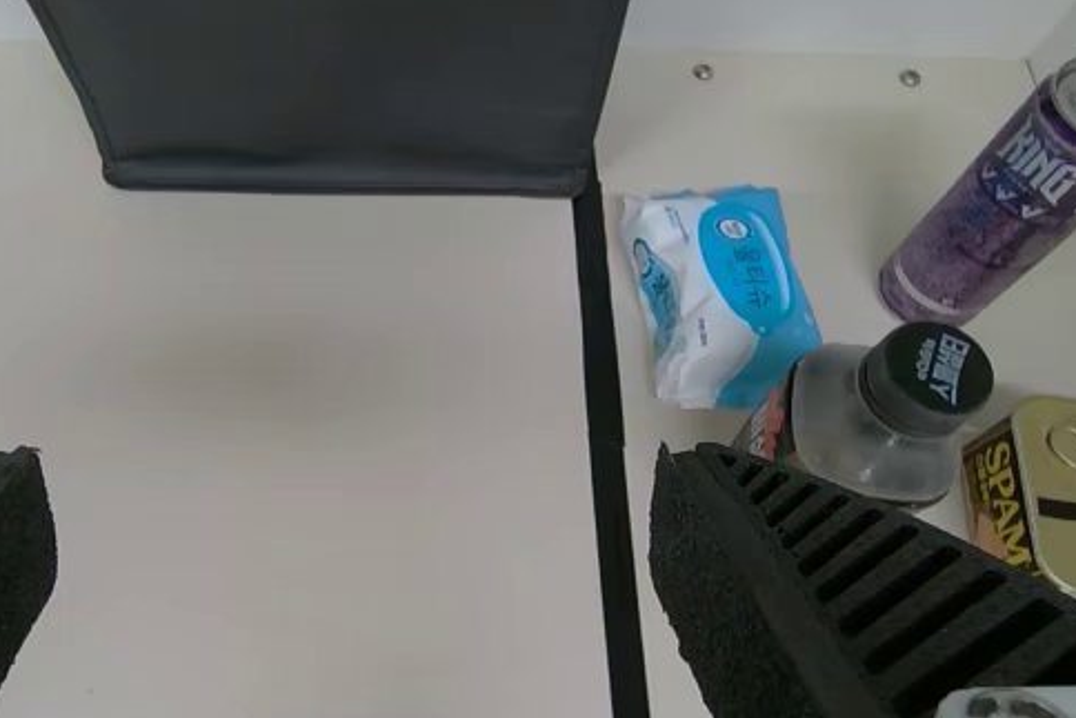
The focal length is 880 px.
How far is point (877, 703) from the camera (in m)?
0.069
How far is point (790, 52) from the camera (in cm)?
60.2
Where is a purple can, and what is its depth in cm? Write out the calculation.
Pixel: (1052, 165)
Edge pixels: (978, 158), (1061, 241)
Size in the image = √((1061 - 978)² + (241 - 158)²) = 117 px
True size ≈ 5.5 cm
Depth = focal length × true size / size in the image = 880 × 5.5 / 117 = 41.4 cm
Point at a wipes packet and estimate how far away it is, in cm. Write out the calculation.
Pixel: (728, 310)
Edge pixels: (645, 313), (797, 279)
Size in the image = √((797 - 645)² + (313 - 279)²) = 156 px
True size ≈ 8.1 cm
Depth = focal length × true size / size in the image = 880 × 8.1 / 156 = 45.7 cm
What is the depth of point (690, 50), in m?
0.599
